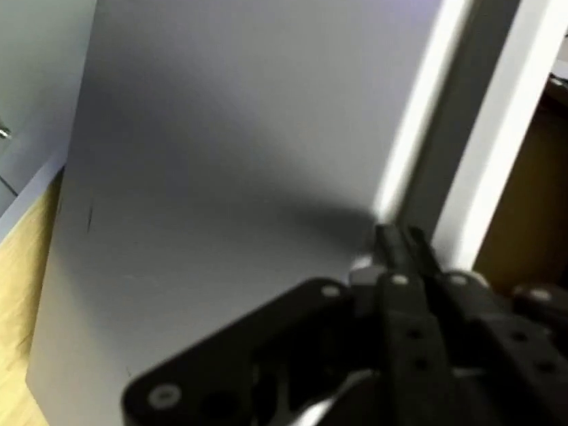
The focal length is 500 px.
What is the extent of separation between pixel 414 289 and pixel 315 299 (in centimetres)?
2.5

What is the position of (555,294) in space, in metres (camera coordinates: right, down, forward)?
(0.065, 0.019, 0.117)

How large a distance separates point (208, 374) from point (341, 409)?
0.025 metres

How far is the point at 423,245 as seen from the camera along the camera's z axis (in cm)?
14.8

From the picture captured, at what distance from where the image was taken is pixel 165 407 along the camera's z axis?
8.5 cm

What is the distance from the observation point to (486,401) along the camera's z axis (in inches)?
3.45

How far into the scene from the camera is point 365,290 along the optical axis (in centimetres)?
13.1

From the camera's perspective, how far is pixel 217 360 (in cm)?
9.6

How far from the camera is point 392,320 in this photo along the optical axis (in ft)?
0.333

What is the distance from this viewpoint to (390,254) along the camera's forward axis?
14.4 centimetres

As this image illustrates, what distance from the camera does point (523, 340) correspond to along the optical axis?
94 mm

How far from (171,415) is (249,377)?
16mm

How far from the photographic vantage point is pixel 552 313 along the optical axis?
112 mm

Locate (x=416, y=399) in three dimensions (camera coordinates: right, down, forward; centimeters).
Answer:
(2.1, 2.9, 7.7)

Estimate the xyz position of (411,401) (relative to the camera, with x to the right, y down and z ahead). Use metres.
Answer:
(0.020, 0.029, 0.077)
